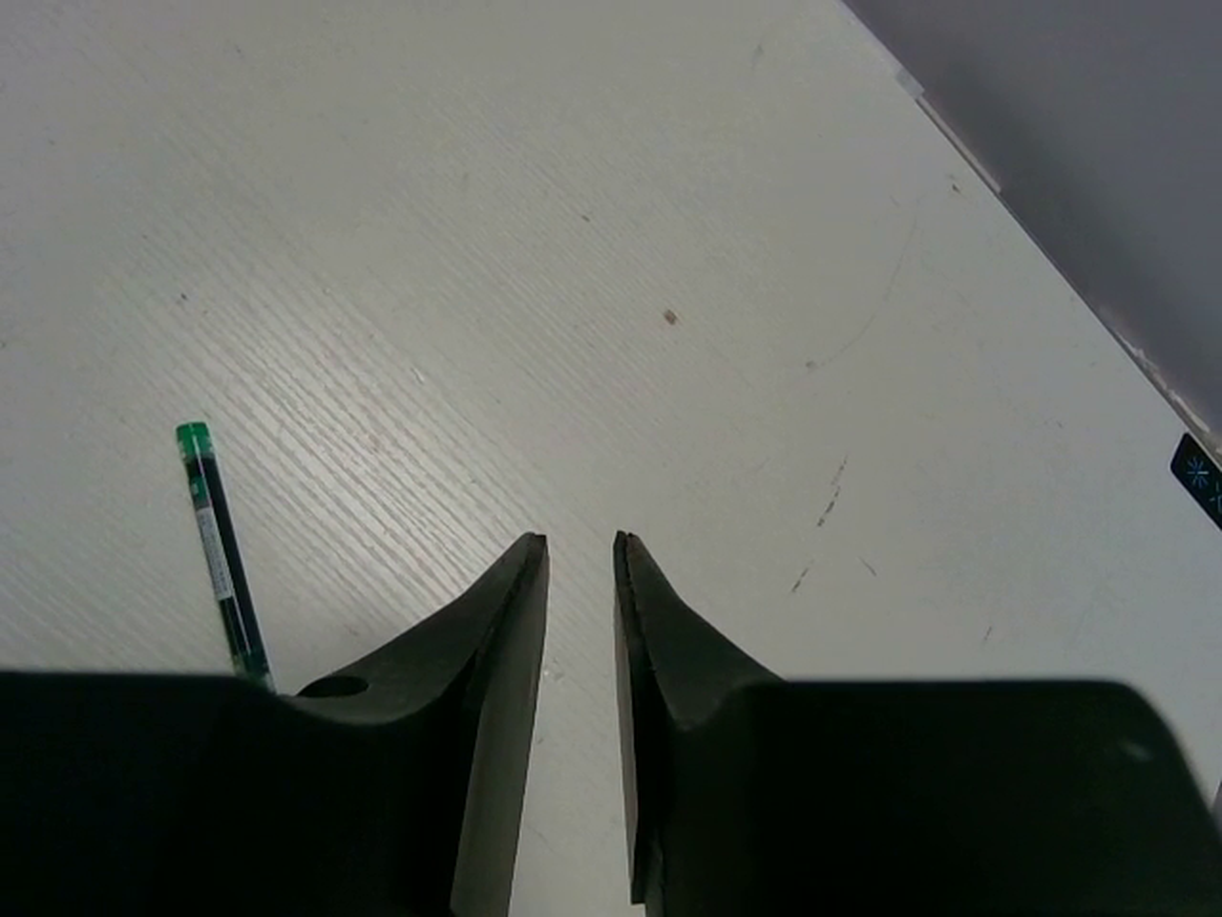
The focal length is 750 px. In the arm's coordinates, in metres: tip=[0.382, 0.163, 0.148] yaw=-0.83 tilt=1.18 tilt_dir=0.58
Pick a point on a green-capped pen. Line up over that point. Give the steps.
Green-capped pen: pixel (197, 453)
Where the gripper would land: (458, 603)
Error right in the picture ≈ -0.090 m
Error up in the picture ≈ 0.044 m
Picture right, in the arm's axes = (cos(yaw), sin(yaw)) = (cos(-0.83), sin(-0.83)) = (0.675, -0.738)
Picture up, in the arm's axes = (-sin(yaw), cos(yaw)) = (0.738, 0.675)
Move = error right · picture right + error up · picture up = -0.090 · (0.675, -0.738) + 0.044 · (0.738, 0.675) = (-0.028, 0.096) m
Target = tip + move = (0.382, 0.163) + (-0.028, 0.096) = (0.354, 0.259) m
Length of the move = √((-0.028)² + 0.096²) = 0.100 m
Lined up before the move (within 0.02 m)? 0.100 ≥ 0.02, so no
